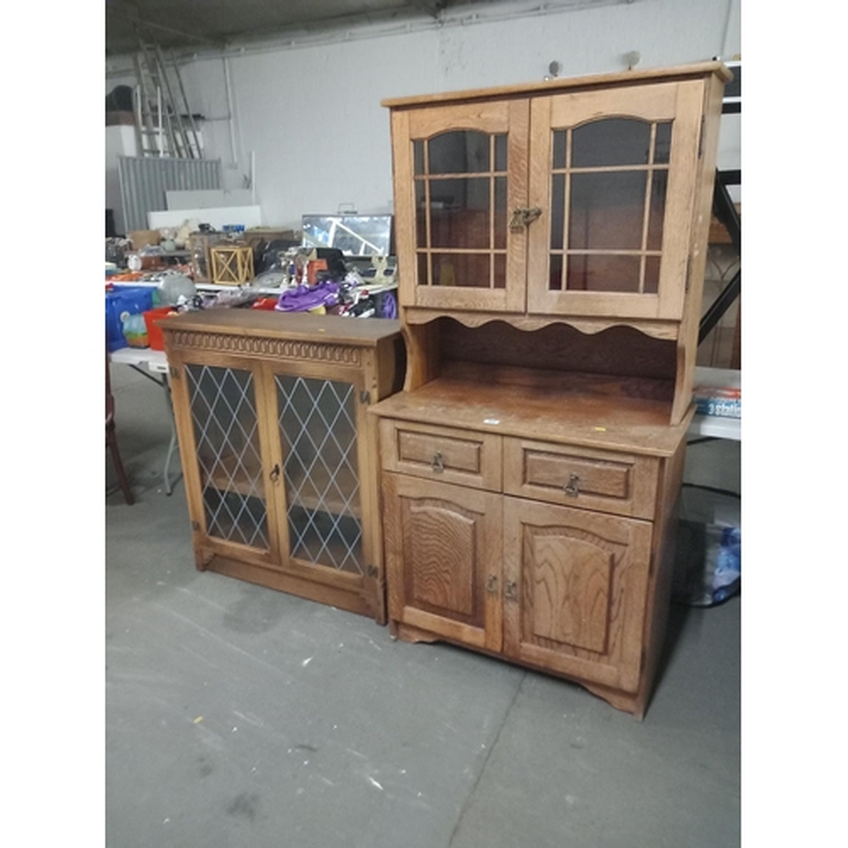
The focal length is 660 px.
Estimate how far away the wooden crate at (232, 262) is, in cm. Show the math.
Edge pixels: (209, 264), (254, 264)
Physical size ≈ 22.4 cm
Size in the image = 254 - 209 = 45 px
Depth = focal length · physical size / size in the image = 660 · 22.4 / 45 = 328.5 cm
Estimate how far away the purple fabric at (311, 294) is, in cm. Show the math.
Edge pixels: (277, 303), (339, 292)
Physical size ≈ 25.4 cm
Size in the image = √((339 - 277)² + (303 - 292)²) = 63 px
Depth = focal length · physical size / size in the image = 660 · 25.4 / 63 = 266.1 cm
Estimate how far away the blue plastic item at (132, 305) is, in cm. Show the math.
Edge pixels: (120, 285), (120, 349)
Physical size ≈ 26.8 cm
Size in the image = 349 - 285 = 64 px
Depth = focal length · physical size / size in the image = 660 · 26.8 / 64 = 276.4 cm
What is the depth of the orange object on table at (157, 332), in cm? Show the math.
Edge pixels: (164, 306), (154, 350)
Physical size ≈ 18.1 cm
Size in the image = √((164 - 154)² + (350 - 306)²) = 45 px
Depth = focal length · physical size / size in the image = 660 · 18.1 / 45 = 265.5 cm
